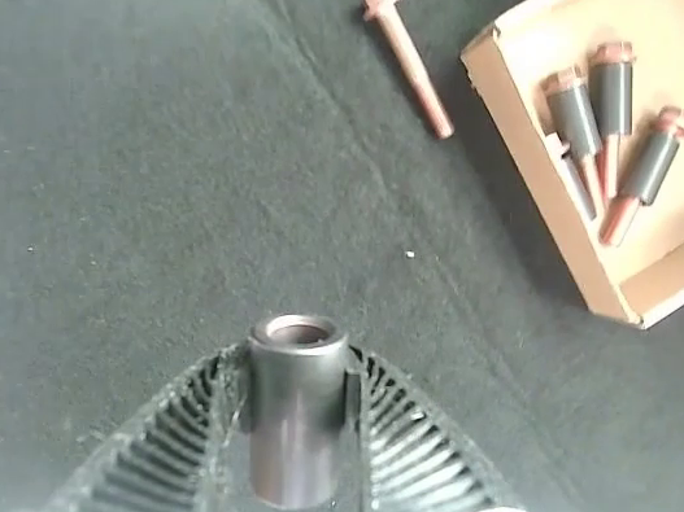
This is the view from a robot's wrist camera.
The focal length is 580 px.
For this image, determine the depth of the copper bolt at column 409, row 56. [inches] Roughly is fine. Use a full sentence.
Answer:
From the lens, the copper bolt at column 409, row 56 is about 11 in away.
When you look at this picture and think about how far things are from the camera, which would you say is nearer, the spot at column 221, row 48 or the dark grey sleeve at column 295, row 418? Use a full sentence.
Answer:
Between the spot at column 221, row 48 and the dark grey sleeve at column 295, row 418, the one closer to the camera is the dark grey sleeve at column 295, row 418.
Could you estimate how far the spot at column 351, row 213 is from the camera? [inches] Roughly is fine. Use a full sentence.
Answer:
The depth of the spot at column 351, row 213 is 12 in.
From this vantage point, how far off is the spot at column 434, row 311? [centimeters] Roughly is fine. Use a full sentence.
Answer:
Looking through the camera, the spot at column 434, row 311 is about 31 cm away.
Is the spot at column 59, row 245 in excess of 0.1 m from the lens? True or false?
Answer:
True.
